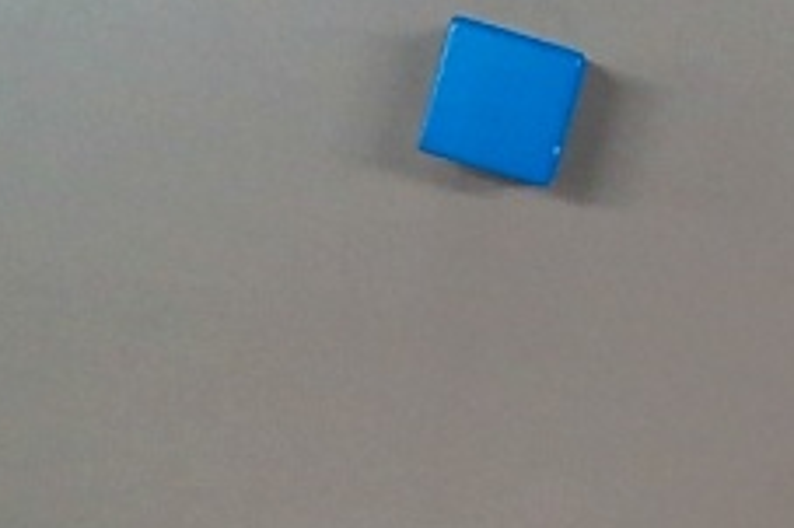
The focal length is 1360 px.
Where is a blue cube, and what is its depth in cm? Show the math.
Location: (501, 106)
Edges: (483, 168), (521, 37)
Apparent size = sqrt((521 - 483)^2 + (168 - 37)^2) = 136 px
Actual size ≈ 4.8 cm
Distance from the camera = focal length * actual size / apparent size = 1360 * 4.8 / 136 = 48.0 cm
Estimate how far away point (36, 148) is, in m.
0.544
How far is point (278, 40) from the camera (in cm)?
53.0
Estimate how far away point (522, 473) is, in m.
0.565
